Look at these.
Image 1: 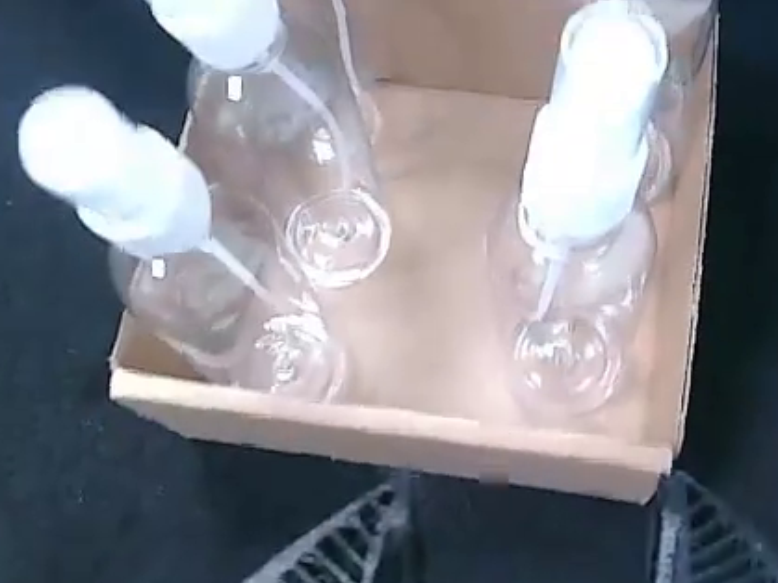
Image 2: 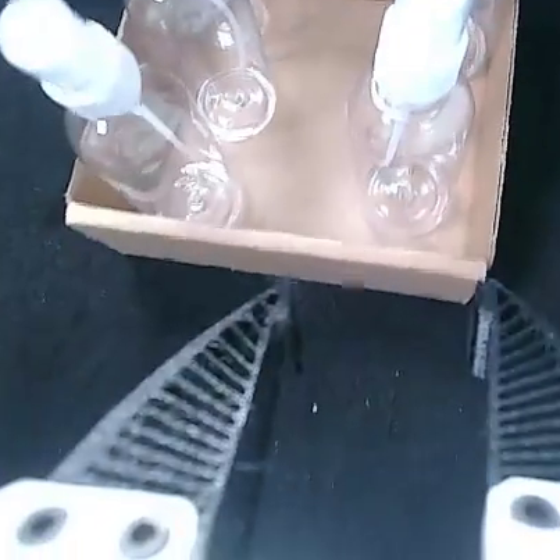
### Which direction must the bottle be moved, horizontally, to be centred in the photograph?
right

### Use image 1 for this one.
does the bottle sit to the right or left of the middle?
left

